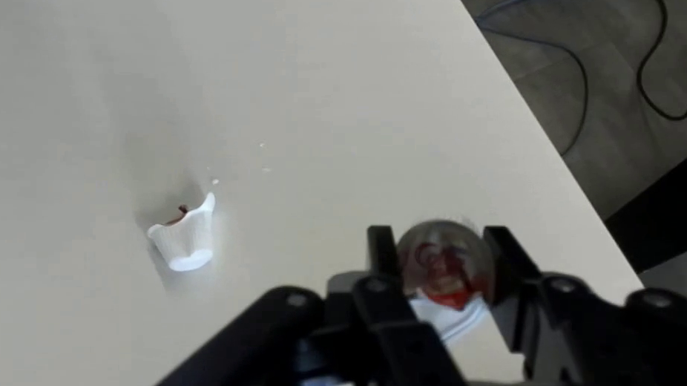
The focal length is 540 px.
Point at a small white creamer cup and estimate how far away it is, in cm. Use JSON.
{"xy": [182, 238], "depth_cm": 33.1}
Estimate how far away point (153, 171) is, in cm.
36.6
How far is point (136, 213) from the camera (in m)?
0.358
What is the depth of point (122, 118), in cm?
38.0
